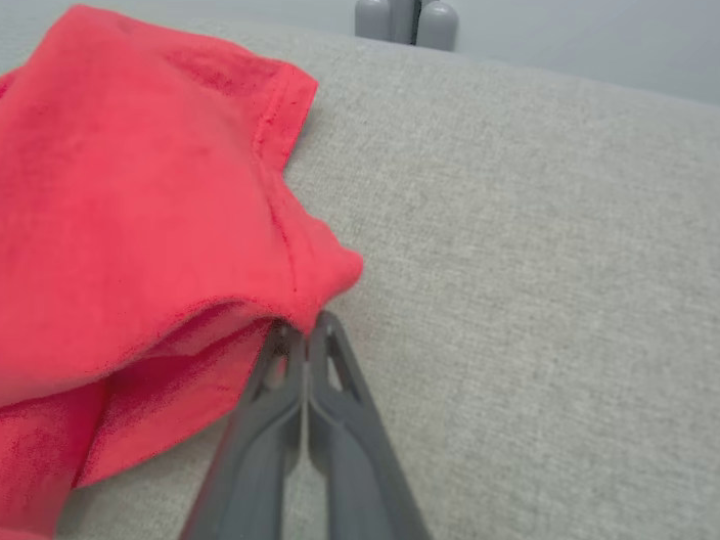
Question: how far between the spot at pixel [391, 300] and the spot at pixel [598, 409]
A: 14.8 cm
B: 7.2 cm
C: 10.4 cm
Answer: B

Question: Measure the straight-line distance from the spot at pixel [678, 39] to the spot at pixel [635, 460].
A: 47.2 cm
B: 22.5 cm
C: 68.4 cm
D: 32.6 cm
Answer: A

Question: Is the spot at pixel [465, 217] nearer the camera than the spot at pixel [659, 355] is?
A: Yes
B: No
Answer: B

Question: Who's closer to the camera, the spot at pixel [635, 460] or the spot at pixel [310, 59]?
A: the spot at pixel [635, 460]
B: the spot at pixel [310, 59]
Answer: A

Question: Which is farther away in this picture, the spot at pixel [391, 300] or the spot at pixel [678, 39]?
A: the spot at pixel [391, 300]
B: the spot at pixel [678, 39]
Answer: B

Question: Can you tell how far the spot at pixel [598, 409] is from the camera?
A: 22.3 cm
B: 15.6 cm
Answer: B

